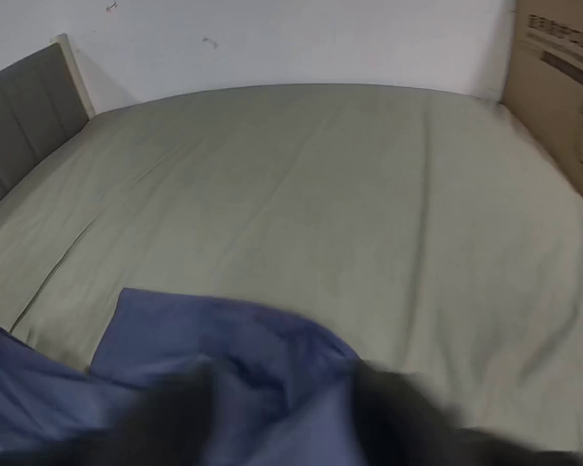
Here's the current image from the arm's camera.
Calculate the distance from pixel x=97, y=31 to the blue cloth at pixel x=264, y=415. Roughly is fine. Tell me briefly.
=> Roughly 121 cm in a straight line.
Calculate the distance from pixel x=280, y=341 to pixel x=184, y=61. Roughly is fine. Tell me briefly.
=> Roughly 93 cm in a straight line.
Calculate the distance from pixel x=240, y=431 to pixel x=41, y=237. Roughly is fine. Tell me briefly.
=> Roughly 50 cm in a straight line.
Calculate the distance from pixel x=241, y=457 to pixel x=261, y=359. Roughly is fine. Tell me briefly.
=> Roughly 9 cm in a straight line.
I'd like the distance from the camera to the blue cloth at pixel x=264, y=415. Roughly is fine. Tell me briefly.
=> Somewhere near 20 cm.
